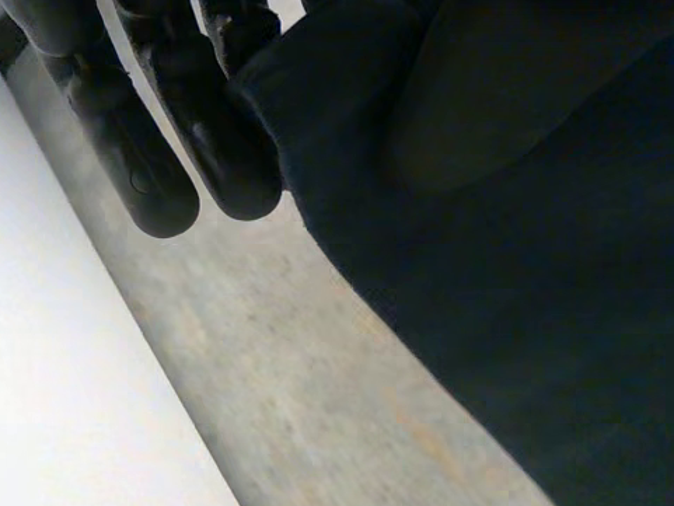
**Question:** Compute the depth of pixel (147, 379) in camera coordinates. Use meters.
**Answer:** Somewhere near 0.68 m.

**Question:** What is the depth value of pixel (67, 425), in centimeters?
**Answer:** 52 cm.

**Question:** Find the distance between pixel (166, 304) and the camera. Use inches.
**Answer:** It's 29 in away.

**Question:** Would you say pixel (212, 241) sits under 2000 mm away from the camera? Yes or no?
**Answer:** Yes.

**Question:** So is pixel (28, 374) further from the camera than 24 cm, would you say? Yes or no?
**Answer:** Yes.

